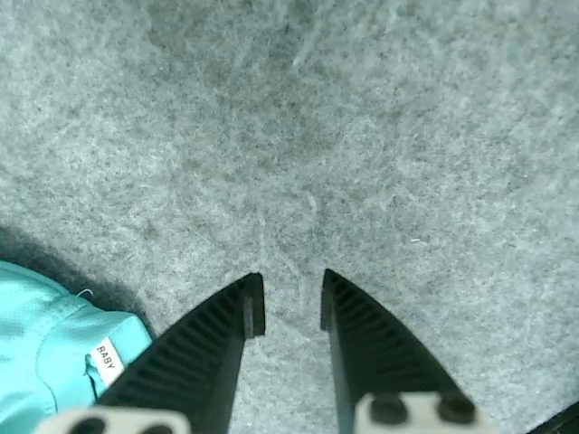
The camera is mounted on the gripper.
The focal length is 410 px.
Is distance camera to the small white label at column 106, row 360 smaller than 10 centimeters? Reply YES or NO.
NO
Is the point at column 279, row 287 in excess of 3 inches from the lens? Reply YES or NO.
YES
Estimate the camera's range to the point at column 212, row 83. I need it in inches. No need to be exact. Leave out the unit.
6
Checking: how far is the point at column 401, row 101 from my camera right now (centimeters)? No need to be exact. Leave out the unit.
15
